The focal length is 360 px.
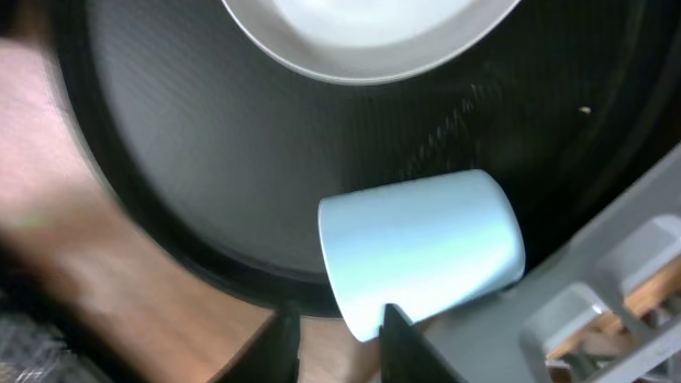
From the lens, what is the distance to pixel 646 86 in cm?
17.1

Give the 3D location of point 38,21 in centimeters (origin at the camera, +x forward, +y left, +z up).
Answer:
(23.7, 20.4, 11.5)

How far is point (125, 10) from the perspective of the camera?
232 mm

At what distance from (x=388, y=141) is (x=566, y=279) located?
0.113 m

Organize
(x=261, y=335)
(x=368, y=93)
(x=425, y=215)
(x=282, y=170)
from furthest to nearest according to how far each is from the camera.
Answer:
1. (x=282, y=170)
2. (x=368, y=93)
3. (x=425, y=215)
4. (x=261, y=335)

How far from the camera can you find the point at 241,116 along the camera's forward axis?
22.9 centimetres

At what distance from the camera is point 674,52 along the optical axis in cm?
16.3

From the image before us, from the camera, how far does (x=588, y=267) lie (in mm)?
154

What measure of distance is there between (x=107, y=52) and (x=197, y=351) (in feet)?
0.758

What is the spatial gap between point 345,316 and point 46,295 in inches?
11.67

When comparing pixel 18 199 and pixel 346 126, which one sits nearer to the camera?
pixel 346 126

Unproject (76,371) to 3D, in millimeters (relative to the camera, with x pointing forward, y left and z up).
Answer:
(291, 219, -149)

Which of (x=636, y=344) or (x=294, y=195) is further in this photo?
(x=294, y=195)

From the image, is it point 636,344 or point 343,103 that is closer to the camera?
point 636,344

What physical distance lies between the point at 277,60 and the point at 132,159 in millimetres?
130

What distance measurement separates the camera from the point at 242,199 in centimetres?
24.1

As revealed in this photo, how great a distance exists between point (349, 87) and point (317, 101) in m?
0.021

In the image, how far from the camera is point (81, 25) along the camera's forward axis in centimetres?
24.0

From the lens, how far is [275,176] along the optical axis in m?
0.232

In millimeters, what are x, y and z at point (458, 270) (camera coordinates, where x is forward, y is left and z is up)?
(161, -53, -36)

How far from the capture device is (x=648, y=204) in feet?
0.494

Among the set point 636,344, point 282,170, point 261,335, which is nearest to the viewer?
point 261,335

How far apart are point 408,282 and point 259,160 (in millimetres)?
126
